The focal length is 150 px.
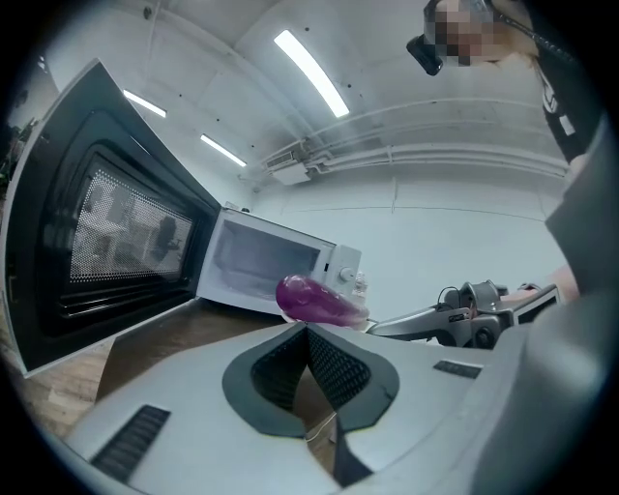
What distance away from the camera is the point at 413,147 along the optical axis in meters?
1.511

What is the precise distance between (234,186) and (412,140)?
458.8cm

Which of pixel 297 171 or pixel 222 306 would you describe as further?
pixel 297 171

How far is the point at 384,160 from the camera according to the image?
1886 millimetres

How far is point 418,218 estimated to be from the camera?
5.821 feet

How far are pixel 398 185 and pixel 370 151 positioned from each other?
714mm

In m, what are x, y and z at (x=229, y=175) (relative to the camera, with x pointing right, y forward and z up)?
(-2.403, 3.801, 2.165)

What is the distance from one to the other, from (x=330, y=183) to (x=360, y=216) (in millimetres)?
1138

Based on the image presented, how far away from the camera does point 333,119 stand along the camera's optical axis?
2.052 m

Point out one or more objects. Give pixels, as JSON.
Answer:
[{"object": "eggplant", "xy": [314, 300]}]

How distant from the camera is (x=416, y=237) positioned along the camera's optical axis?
1.729 m

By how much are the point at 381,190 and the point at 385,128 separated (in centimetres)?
108.1

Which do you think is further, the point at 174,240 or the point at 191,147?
the point at 191,147

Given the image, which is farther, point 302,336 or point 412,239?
point 412,239

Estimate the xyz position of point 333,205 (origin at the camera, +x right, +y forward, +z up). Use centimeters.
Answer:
(45.5, 274.4, 81.4)

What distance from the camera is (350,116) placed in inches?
64.75

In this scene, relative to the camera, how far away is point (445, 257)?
1435 millimetres

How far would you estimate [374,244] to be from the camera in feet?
6.749
